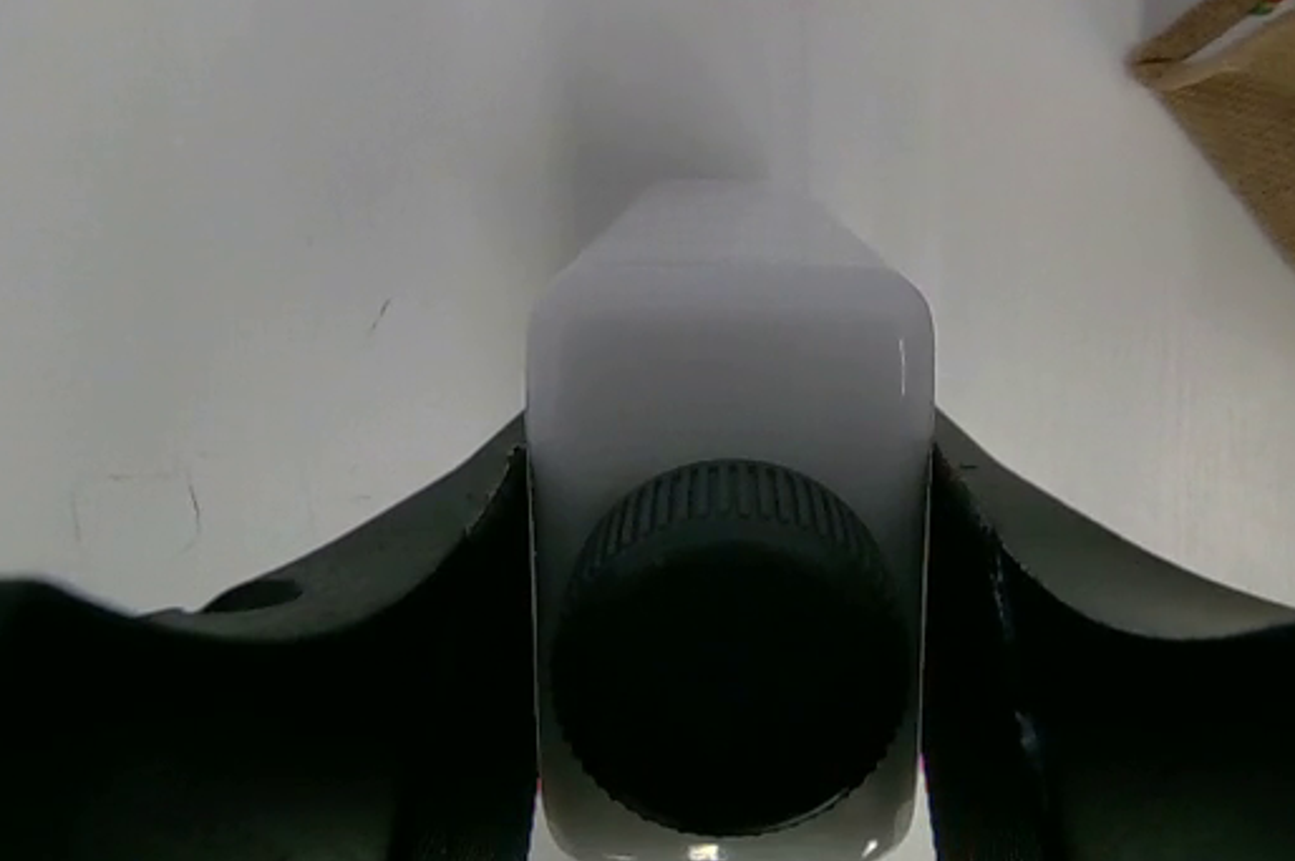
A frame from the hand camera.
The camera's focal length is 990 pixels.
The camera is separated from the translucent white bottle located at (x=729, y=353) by 11 centimeters.
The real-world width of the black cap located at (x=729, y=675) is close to 3 centimeters.
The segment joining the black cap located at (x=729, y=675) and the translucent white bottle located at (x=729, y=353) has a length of 3 centimeters.
